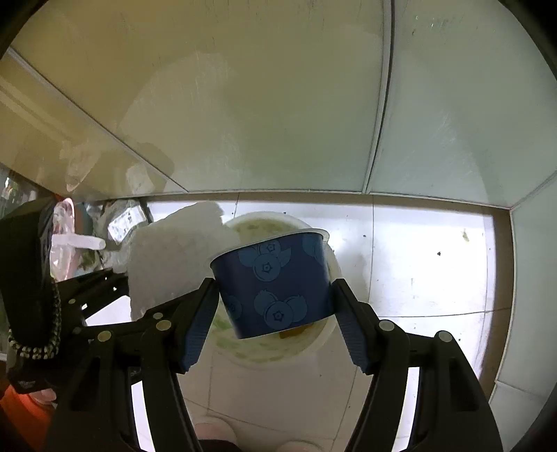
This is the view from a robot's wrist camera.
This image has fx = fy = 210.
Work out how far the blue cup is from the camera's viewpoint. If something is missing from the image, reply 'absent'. 9.5 cm
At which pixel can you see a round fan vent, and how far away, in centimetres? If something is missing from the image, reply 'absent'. absent
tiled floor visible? yes
